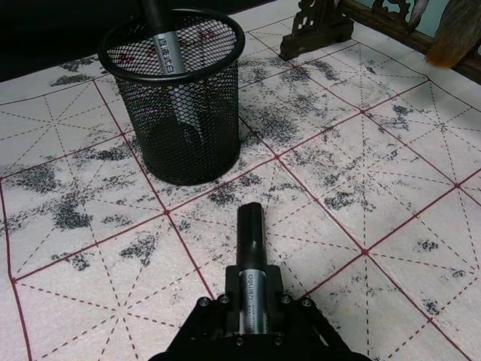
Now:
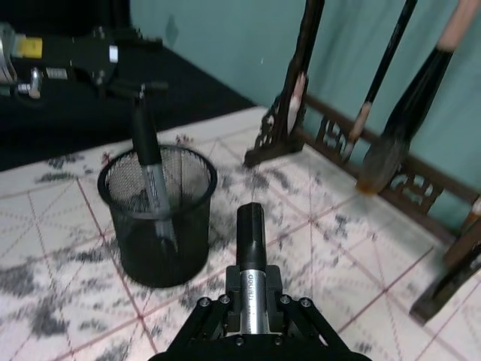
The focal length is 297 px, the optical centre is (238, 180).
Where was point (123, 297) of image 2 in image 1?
[148, 193]
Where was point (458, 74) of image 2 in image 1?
out of view
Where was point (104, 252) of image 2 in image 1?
[126, 150]
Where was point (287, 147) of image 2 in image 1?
[332, 33]
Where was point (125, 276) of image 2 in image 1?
[148, 173]
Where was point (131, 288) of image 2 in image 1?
[155, 184]
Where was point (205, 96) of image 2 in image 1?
out of view
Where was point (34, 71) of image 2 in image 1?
out of view
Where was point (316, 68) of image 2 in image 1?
out of view
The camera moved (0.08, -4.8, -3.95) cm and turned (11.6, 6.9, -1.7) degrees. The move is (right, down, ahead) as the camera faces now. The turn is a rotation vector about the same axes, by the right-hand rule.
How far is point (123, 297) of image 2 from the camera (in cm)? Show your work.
Match in image 1: (148, 193)
Lens distortion: small
With the camera's turn undone = (148, 193) rotated by (-11.6, -6.9, 1.7) degrees = (102, 253)
Parallax in y = 253 − 297 = -44 px
Pixels from centre = 253 − 180 = 73 px
Depth = (focal length × move down − pixels from centre × move ahead) / parallax = (297 × (-4.8) − 73 × (-3.95)) / (-44) = (-1425.6 − (-288.35)) / (-44) = -1137.25 / (-44) = 25.8 cm
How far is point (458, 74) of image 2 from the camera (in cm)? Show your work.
Match in image 1: out of view, so can't triangulate
Estimated depth ≈ 30.7 cm
